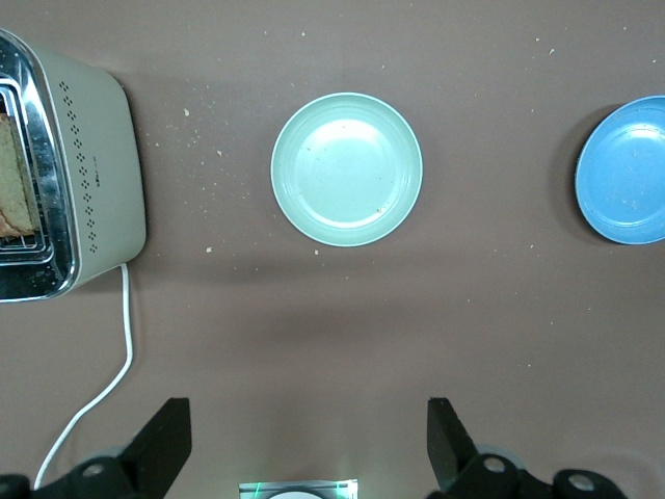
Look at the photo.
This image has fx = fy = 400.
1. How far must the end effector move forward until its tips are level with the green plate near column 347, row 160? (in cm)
39.3 cm
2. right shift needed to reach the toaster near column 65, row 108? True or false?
False
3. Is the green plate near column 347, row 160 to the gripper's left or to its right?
Right
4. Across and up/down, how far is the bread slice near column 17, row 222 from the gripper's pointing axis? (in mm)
Left 278 mm, up 72 mm
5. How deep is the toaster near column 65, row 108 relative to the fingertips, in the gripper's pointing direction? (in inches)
9.1 in
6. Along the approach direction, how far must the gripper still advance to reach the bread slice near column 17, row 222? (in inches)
8.0 in
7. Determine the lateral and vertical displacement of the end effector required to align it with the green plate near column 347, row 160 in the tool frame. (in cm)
Right 2.5 cm, up 15.4 cm
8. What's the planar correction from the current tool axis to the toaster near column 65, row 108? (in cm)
Left 24.6 cm, up 18.0 cm
